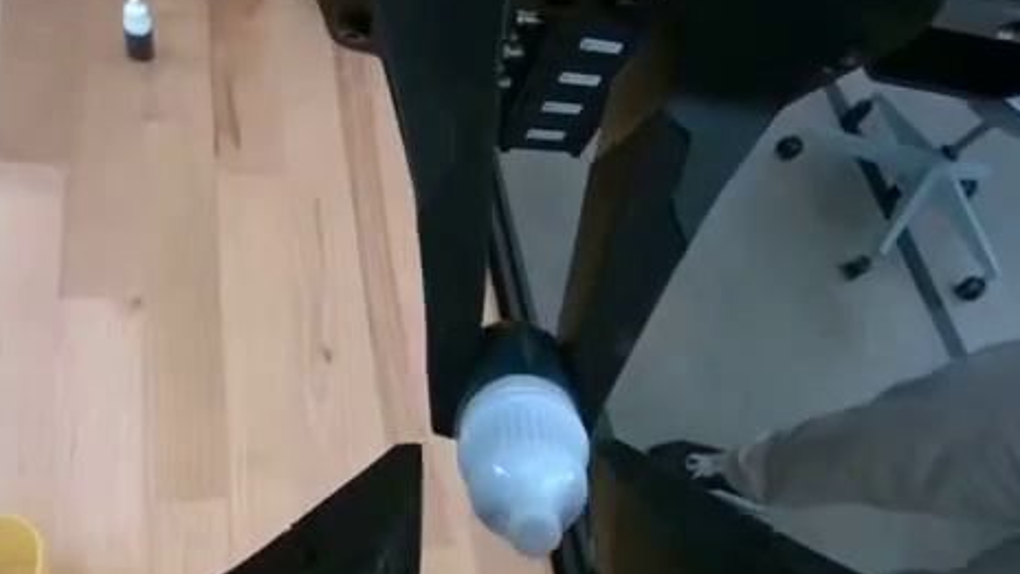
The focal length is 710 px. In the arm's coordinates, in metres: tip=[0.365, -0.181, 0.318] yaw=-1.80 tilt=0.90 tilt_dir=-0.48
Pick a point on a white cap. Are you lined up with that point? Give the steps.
White cap: at (519, 445)
Spot straight below the gripper: (511, 479)
Gap right in the image: about -0.006 m
Gap up in the image: about -0.001 m
Image right, in the arm's axes = (cos(yaw), sin(yaw)) = (cos(-1.80), sin(-1.80)) = (-0.227, -0.974)
Image up, in the arm's axes = (-sin(yaw), cos(yaw)) = (0.974, -0.227)
Move = gap right * image right + gap up * image up = -0.006 * (-0.227, -0.974) + (-0.001) * (0.974, -0.227) = (0.000, 0.006) m
Goal = tip + move = (0.365, -0.181) + (0.000, 0.006) = (0.365, -0.175) m
Distance to move = sqrt(0.000^2 + 0.006^2) = 0.006 m
Lined up (within 0.02 m)? 0.006 < 0.02, so yes
